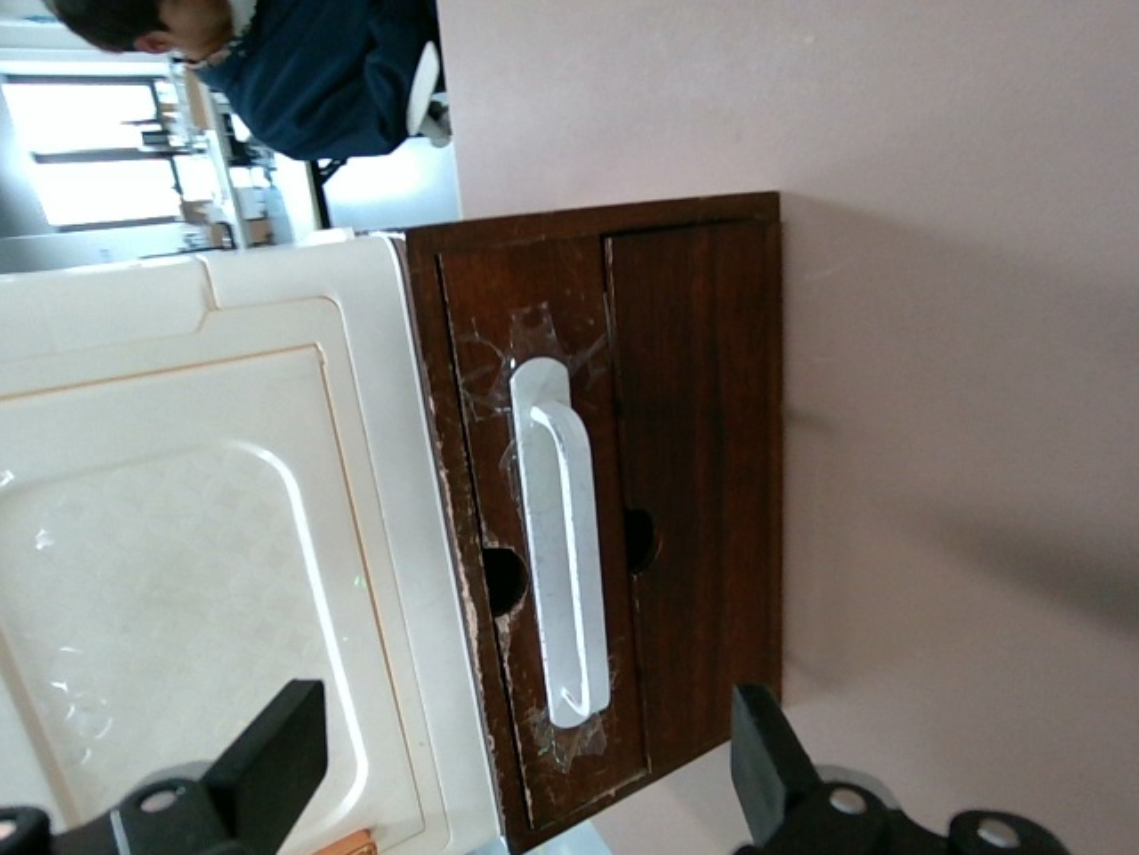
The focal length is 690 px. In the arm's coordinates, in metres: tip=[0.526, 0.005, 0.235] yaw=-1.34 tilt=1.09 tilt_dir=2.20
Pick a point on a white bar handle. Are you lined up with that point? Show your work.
White bar handle: pixel (561, 537)
Where the gripper would land if lowered straight down: (1077, 416)
Offset right in the picture ≈ -0.137 m
Offset up in the picture ≈ -0.089 m
Picture right, in the arm's axes = (cos(yaw), sin(yaw)) = (cos(-1.34), sin(-1.34)) = (0.229, -0.973)
Picture up, in the arm's axes = (-sin(yaw), cos(yaw)) = (0.973, 0.229)
Move = offset right × picture right + offset up × picture up = -0.137 × (0.229, -0.973) + (-0.089) × (0.973, 0.229) = (-0.118, 0.113) m
Target = tip + move = (0.526, 0.005) + (-0.118, 0.113) = (0.408, 0.118) m
Distance to move = √((-0.118)² + 0.113²) = 0.163 m
Lined up (within 0.02 m)? 0.163 ≥ 0.02, so no
